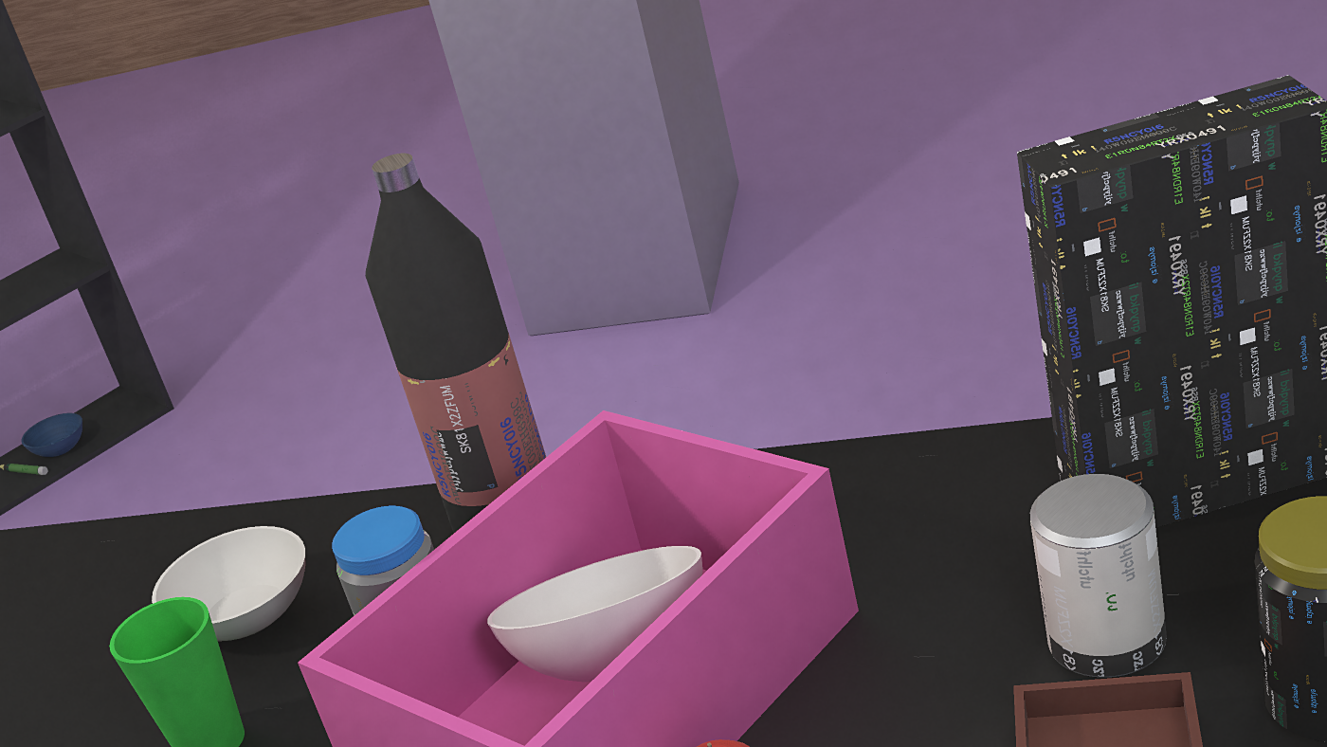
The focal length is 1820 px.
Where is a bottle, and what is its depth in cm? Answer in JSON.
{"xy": [449, 344], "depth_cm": 132.0}
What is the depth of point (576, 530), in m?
1.301
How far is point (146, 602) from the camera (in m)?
1.452
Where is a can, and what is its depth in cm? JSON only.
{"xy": [1099, 574], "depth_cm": 109.3}
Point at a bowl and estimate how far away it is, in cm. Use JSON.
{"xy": [239, 578], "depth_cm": 143.4}
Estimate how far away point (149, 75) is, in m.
4.660
